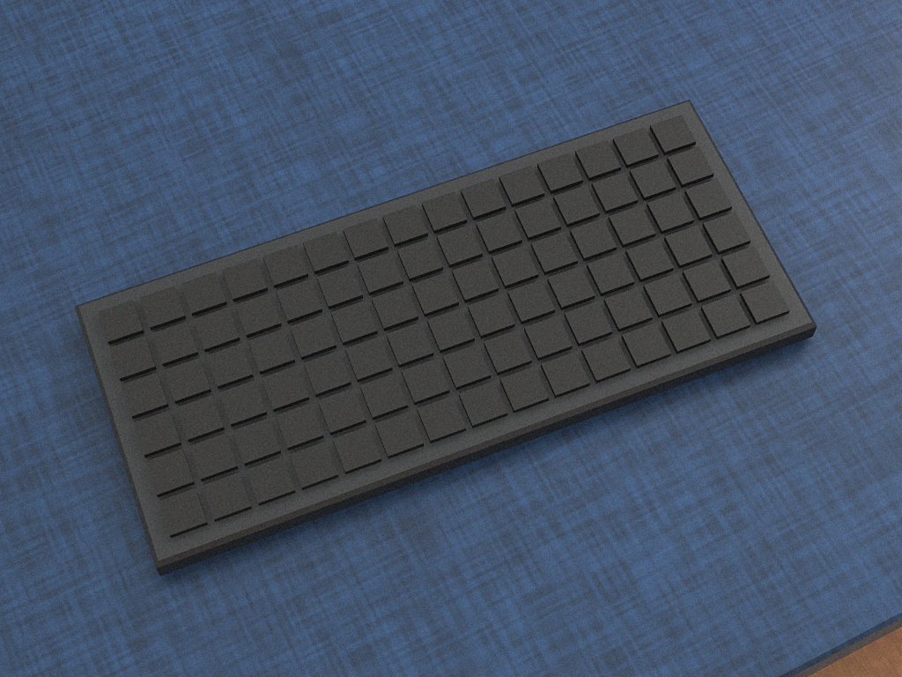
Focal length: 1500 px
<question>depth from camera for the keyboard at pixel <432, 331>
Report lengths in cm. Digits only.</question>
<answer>65.1</answer>
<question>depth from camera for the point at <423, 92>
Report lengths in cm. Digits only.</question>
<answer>72.9</answer>
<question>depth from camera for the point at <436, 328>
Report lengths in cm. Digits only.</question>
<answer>65.2</answer>
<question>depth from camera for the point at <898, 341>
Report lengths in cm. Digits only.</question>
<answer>66.5</answer>
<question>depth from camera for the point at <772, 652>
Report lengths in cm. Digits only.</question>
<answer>60.3</answer>
